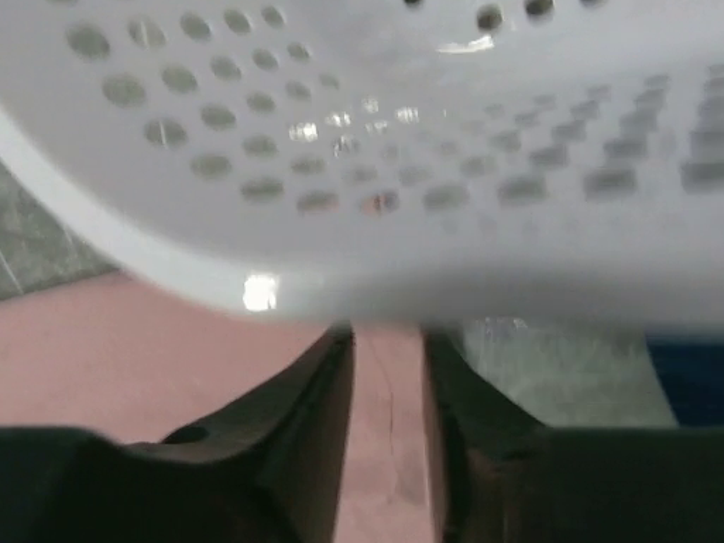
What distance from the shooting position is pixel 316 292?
7.6 cm

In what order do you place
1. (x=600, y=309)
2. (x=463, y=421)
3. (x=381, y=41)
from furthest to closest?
(x=381, y=41) > (x=463, y=421) > (x=600, y=309)

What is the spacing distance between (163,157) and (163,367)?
0.569 feet

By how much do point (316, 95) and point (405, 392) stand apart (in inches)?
4.02

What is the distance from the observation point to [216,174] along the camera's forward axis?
0.334 ft

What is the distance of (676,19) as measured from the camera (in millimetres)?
105

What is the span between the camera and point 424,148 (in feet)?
0.343

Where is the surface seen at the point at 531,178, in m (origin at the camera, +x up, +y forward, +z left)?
(0.013, 0.077, -0.024)

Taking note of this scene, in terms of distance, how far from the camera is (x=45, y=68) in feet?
0.330

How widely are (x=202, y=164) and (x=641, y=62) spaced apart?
9.0cm

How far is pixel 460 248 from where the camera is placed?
2.54 inches

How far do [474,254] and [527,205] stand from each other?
0.039ft

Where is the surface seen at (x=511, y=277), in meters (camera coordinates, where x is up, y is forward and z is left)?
(-0.001, 0.061, -0.017)

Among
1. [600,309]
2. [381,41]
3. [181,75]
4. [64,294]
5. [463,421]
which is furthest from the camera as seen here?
[64,294]

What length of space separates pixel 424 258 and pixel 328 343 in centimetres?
7.1

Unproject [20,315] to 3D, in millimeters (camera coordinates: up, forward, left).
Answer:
(-23, 309, 181)

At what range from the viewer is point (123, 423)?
0.942ft

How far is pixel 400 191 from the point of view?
88mm

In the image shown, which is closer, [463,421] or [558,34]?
[463,421]

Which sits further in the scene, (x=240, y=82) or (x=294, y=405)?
(x=240, y=82)

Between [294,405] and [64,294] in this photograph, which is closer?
[294,405]

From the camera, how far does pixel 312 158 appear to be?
0.109 m
